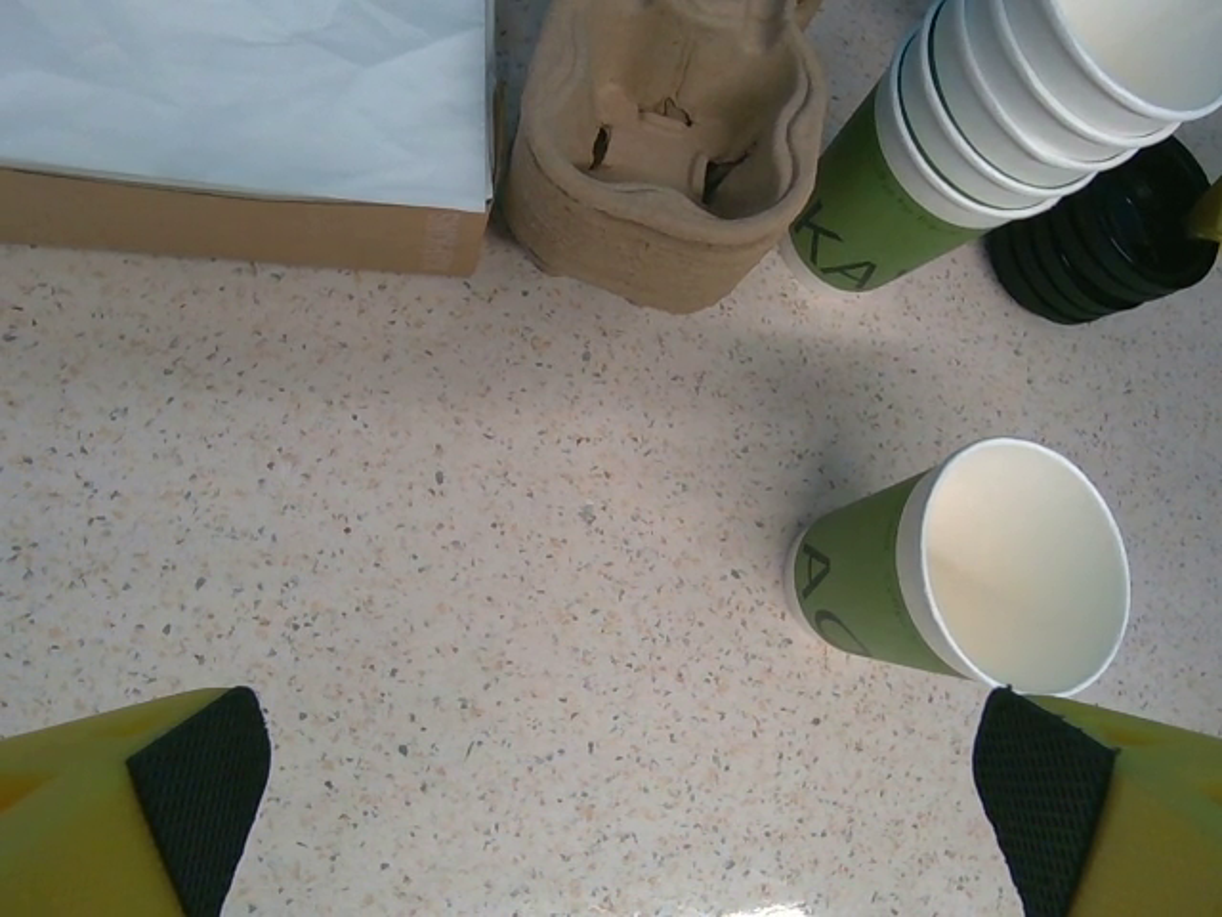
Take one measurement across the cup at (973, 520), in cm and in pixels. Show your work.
Real size ≈ 8.1 cm
Opposite edges: (938, 671), (992, 439)
Size in pixels = sqrt((992 - 938)^2 + (671 - 439)^2) = 238 px
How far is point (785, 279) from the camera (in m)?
0.377
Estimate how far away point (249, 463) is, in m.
0.284
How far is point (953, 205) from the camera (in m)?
0.279
